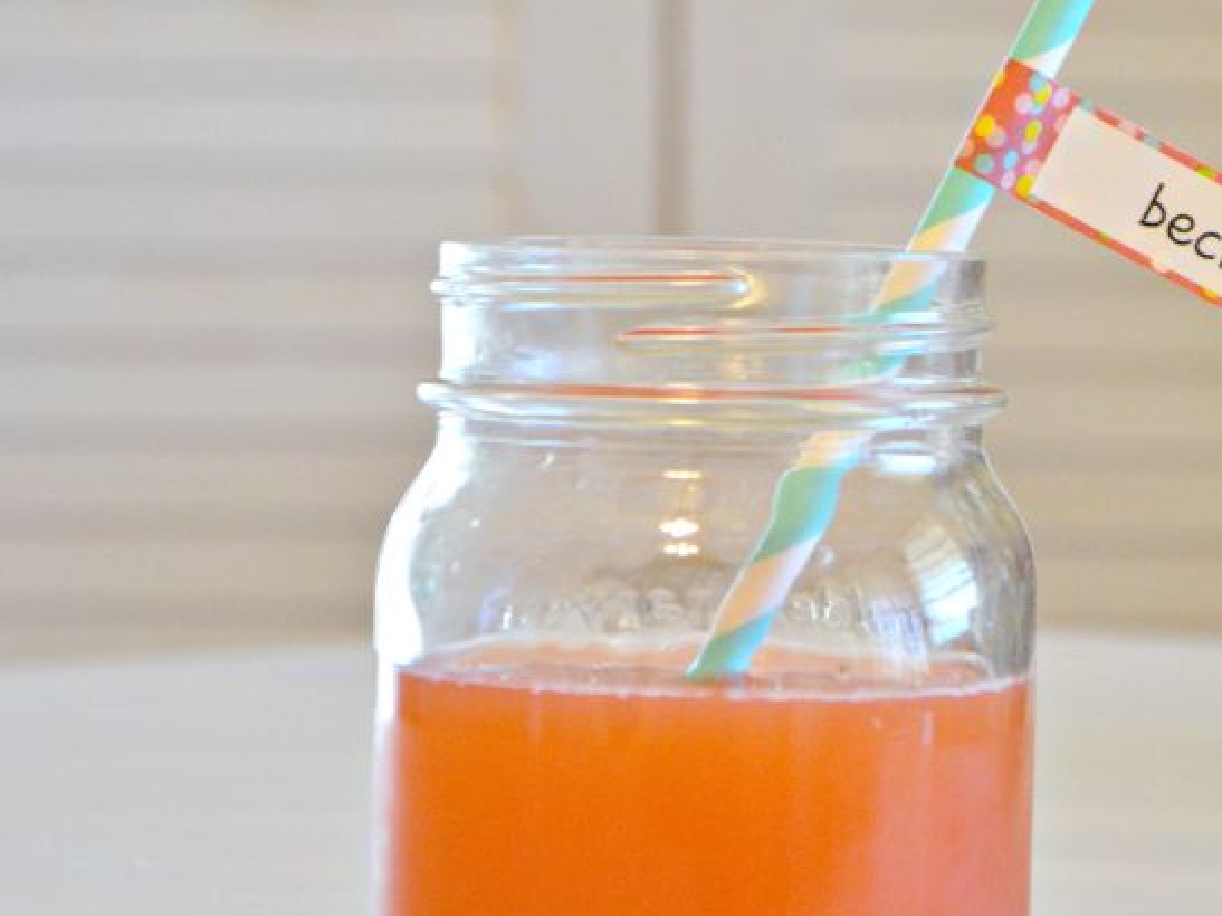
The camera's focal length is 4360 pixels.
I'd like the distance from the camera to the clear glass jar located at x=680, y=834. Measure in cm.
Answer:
Around 51 cm.
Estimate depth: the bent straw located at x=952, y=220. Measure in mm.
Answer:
It's roughly 524 mm from the lens.
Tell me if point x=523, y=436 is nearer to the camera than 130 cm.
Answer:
yes
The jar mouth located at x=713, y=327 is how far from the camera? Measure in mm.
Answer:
The camera is 523 mm from the jar mouth located at x=713, y=327.
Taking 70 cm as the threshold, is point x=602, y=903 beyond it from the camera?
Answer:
no
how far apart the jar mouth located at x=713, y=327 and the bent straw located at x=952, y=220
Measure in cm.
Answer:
I'd say 3 cm.
